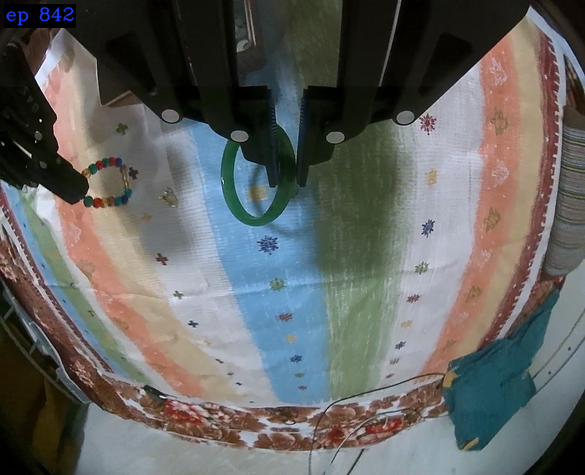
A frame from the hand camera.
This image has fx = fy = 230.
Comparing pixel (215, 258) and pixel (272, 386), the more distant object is pixel (272, 386).
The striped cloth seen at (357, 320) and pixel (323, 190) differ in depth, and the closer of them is pixel (323, 190).
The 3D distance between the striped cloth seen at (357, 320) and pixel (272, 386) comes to 26.1 centimeters.
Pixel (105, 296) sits 30.4 centimeters from the camera.
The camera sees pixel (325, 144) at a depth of 8.6 centimeters.
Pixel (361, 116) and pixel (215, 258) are 23.1 centimeters apart.
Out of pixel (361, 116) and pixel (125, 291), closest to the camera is pixel (361, 116).
